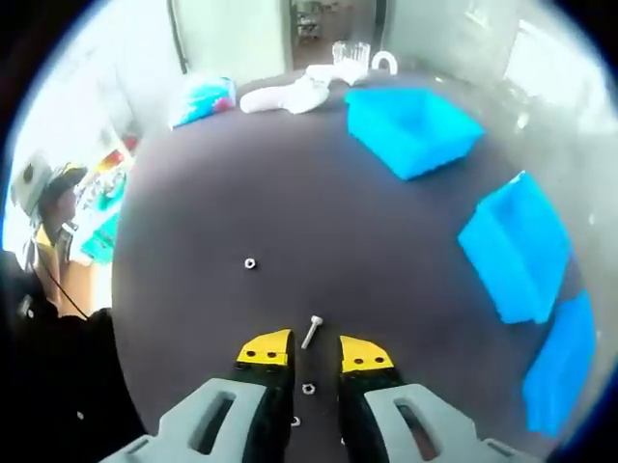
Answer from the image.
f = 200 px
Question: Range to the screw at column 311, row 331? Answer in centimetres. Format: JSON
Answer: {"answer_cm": 13.1}

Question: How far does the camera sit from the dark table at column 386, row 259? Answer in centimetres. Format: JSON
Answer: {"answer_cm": 15.8}

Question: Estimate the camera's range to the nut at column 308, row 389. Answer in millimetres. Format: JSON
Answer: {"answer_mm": 113}

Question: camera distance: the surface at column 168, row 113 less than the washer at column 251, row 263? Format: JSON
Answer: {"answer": false}

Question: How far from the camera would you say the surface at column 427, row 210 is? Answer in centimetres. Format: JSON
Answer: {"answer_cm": 18.1}

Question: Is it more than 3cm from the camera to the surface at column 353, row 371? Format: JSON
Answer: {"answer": true}

